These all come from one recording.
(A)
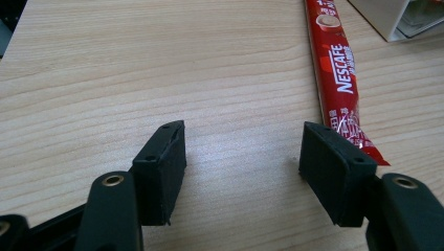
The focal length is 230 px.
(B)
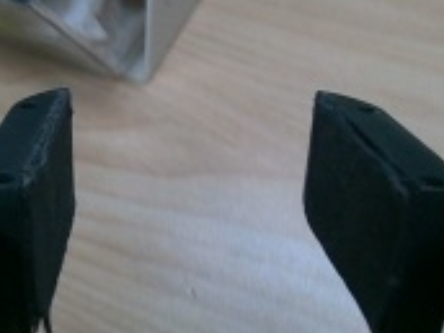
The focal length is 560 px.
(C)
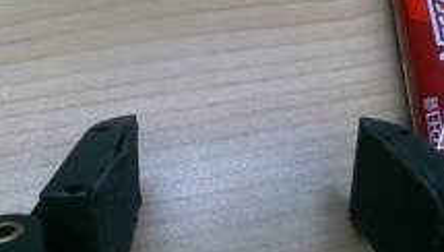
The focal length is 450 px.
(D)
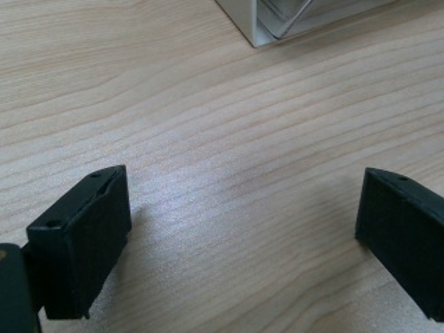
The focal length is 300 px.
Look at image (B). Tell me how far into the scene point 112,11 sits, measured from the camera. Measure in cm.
Point 112,11 sits about 19.8 cm away.
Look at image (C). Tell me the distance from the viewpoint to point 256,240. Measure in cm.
Close to 10.3 cm.
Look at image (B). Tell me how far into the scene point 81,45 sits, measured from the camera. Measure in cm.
It's roughly 19.2 cm from the lens.
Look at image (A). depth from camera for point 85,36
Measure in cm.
15.1 cm or so.
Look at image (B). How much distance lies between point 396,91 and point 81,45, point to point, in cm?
roughly 12.0 cm
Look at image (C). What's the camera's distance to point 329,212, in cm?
10.8 cm, roughly.
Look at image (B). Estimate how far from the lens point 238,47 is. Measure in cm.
About 23.1 cm.
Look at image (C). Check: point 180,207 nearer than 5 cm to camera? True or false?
False
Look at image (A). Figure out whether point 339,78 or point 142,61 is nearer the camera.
Point 339,78 is the nearer one.
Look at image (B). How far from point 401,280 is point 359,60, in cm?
Straight line: 15.9 cm.
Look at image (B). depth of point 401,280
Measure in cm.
Estimated at 8.4 cm.
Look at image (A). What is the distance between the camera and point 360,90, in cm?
I'd estimate 13.4 cm.
